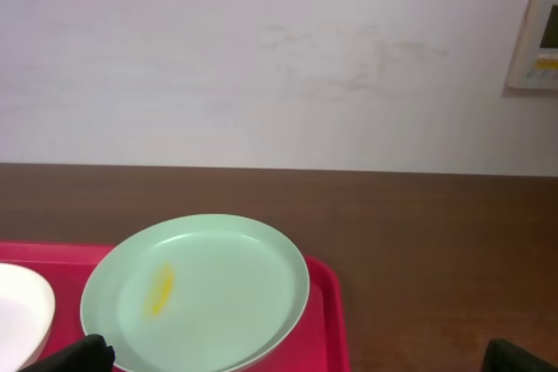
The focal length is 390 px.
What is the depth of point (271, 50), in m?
0.54
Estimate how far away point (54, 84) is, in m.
0.56
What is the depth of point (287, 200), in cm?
53.2
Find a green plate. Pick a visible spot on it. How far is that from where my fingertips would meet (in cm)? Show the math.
Where the fingertips would meet: pixel (293, 356), depth ≈ 9.5 cm
Green plate: pixel (230, 315), depth ≈ 32.8 cm
Forward = object depth - fingertip depth = 32.8 - 9.5 = 23.3 cm
Right of the fingertips ≈ -5.4 cm
Down from the fingertips ≈ 5.1 cm
Straight-line distance = √(forward² + right² + down²) = √(23.3² + (-5.4)² + 5.1²) = 24.5 cm
